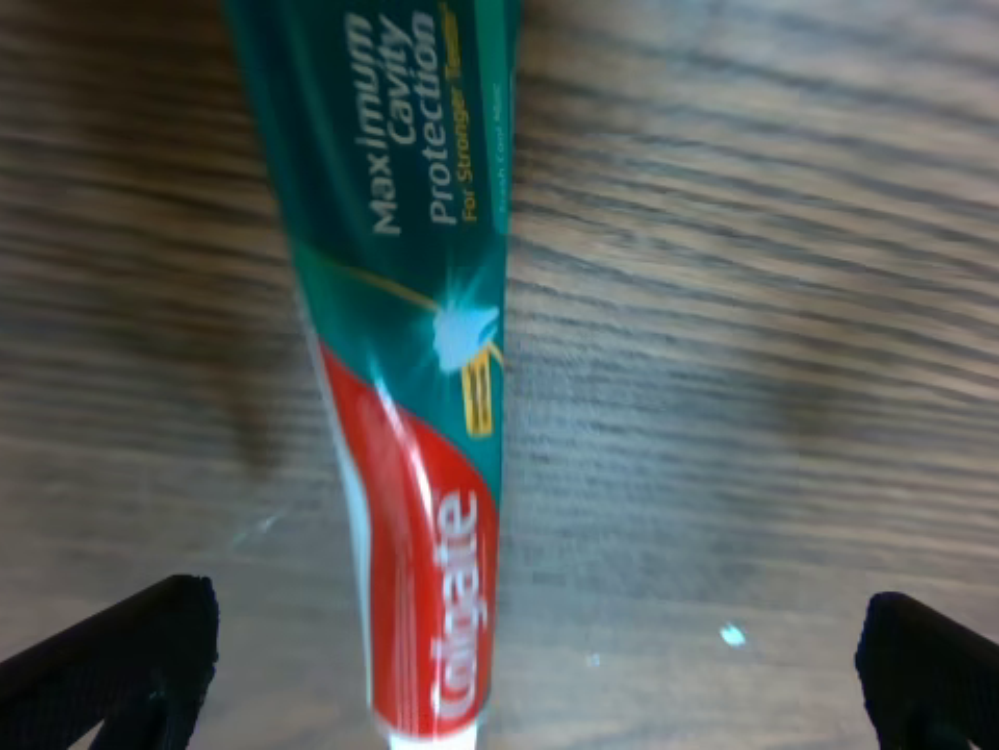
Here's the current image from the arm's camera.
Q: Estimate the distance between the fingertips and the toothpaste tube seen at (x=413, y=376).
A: 4.1 centimetres
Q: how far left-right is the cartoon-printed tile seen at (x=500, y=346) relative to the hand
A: The camera can't see the cartoon-printed tile from here.
